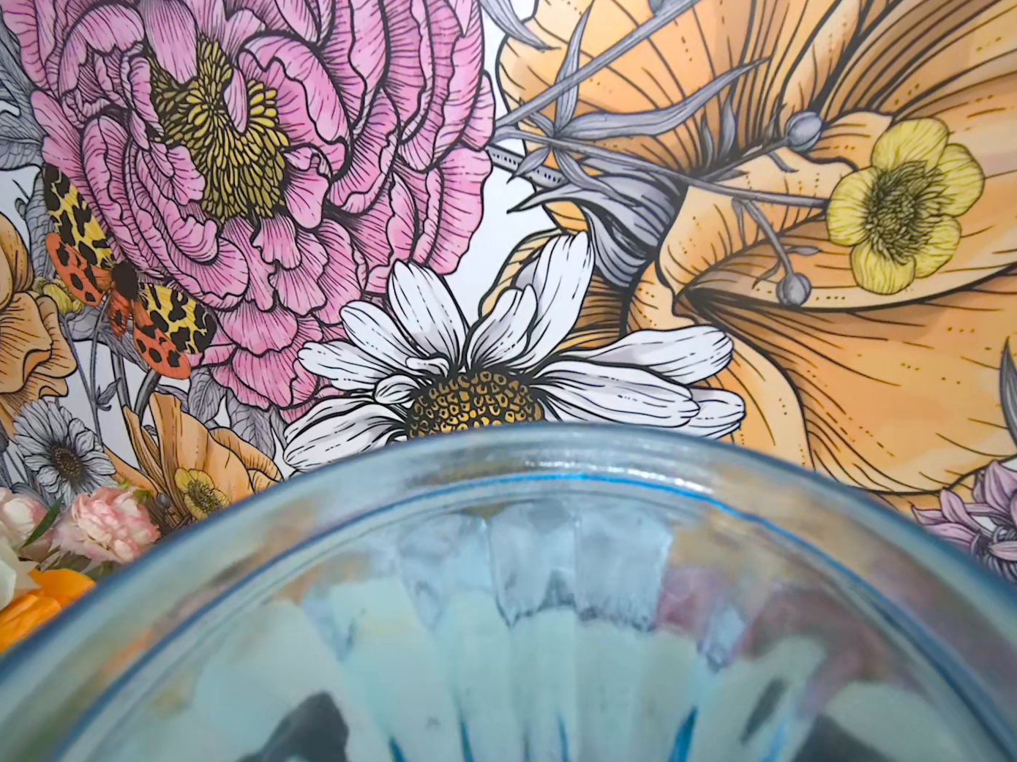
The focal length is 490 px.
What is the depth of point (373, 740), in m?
0.065
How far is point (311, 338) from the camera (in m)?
0.342
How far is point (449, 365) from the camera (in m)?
0.319
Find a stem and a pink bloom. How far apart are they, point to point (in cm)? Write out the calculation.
Stem: at (598, 62), depth ≈ 23.2 cm
Pink bloom: at (105, 528), depth ≈ 37.2 cm
Offset across the image ≈ 42.6 cm
Depth offset = 37.2 - 23.2 = 14.0 cm
Total distance = √(offset across the image² + depth offset²) = √(42.6² + 14.0²) = 44.8 cm
